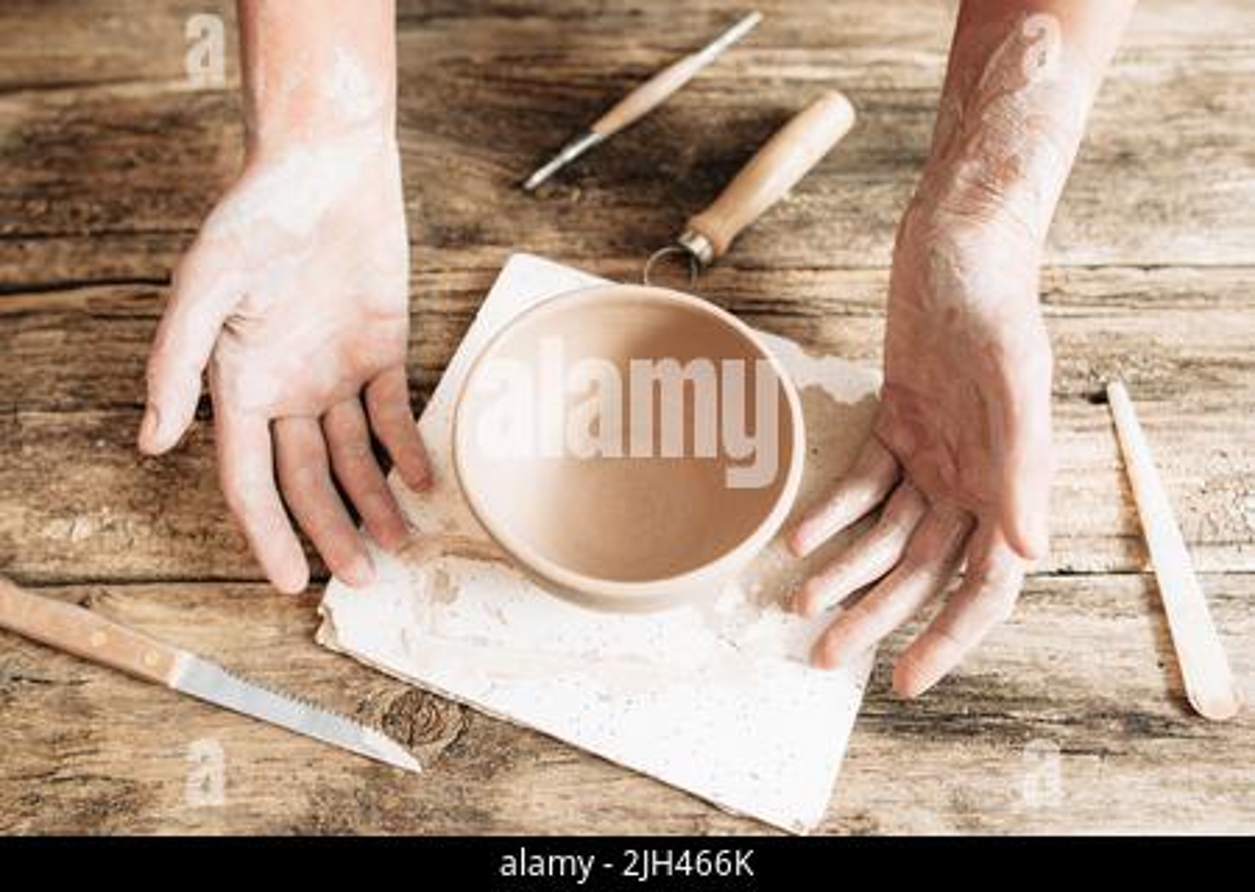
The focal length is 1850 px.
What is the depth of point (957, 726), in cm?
68.0
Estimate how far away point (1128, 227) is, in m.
0.761
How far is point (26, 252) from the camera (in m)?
0.763
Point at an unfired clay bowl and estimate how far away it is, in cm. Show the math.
Pixel: (628, 494)
Endpoints: (489, 344), (746, 561)
Size in the image = √((746 − 489)² + (561 − 344)²) = 336 px
True size ≈ 12.3 cm
Distance from the camera = focal length × true size / size in the image = 1850 × 12.3 / 336 = 67.7 cm
